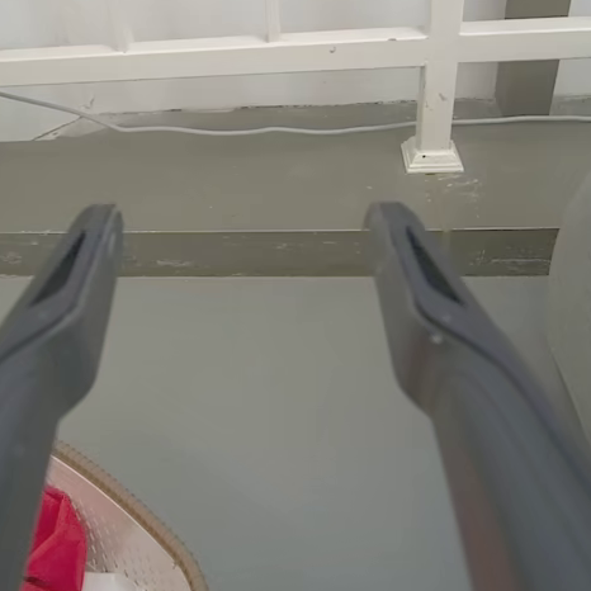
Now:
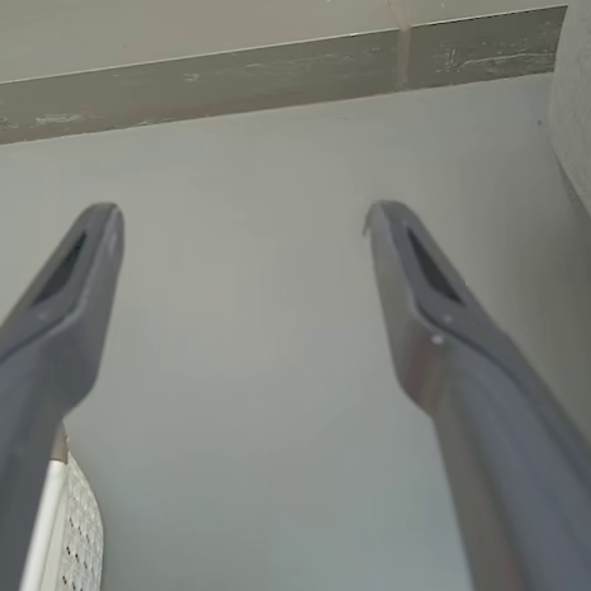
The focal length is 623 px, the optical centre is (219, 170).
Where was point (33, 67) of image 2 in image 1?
[162, 223]
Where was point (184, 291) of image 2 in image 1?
[263, 410]
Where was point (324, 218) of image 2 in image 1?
[374, 368]
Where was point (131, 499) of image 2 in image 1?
[215, 559]
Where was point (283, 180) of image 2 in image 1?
[344, 335]
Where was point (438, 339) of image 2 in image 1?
on the gripper
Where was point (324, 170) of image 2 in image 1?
[376, 331]
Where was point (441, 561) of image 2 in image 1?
out of view
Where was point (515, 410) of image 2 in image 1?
on the gripper
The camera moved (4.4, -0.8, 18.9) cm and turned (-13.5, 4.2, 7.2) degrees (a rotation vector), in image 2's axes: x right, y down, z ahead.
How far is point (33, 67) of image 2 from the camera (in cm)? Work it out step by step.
Match in image 1: (162, 223)
Lens distortion: small
Without the rotation = (162, 223) rotated by (13.5, -4.2, -7.2) degrees = (113, 85)
Disparity in x = 113 − 33 = 80 px
Pixels from centre = 113 − 219 = -106 px
Depth = (focal length × move right − pixels from centre × move ahead) ÷ disparity = (623 × 4.4 − (-106) × 18.9) ÷ 80 = (2741.2 − (-2003.4)) ÷ 80 = 4744.6 ÷ 80 = 59.3 cm
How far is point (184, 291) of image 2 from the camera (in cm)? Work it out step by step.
Match in image 1: (263, 410)
Lens distortion: small
Without the rotation = (263, 410) rotated by (13.5, -4.2, -7.2) degrees = (235, 248)
Disparity in x = 235 − 184 = 51 px
Pixels from centre = 235 − 219 = 16 px
Depth = (focal length × move right − pixels from centre × move ahead) ÷ disparity = (623 × 4.4 − 16 × 18.9) ÷ 51 = (2741.2 − 302.4) ÷ 51 = 2438.8 ÷ 51 = 47.8 cm
